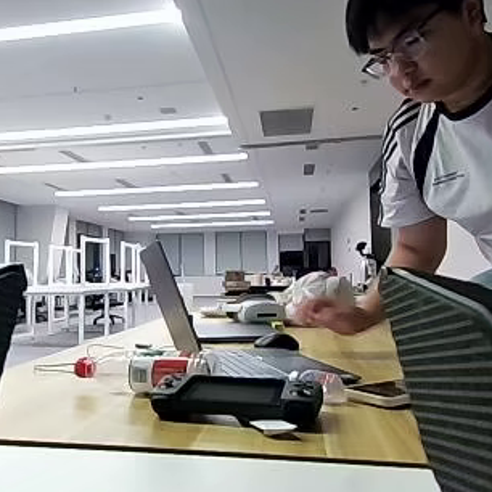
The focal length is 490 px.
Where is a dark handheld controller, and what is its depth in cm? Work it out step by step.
Location: (182, 397)
Opposite edges: (151, 395), (320, 404)
Size in pixels = √((320 - 151)² + (404 - 395)²) = 169 px
Physical size ≈ 19.7 cm
Depth = focal length · physical size / size in pixels = 490 · 19.7 / 169 = 57.1 cm
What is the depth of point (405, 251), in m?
1.01
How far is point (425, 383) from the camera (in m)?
0.08
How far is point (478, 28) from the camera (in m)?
0.78
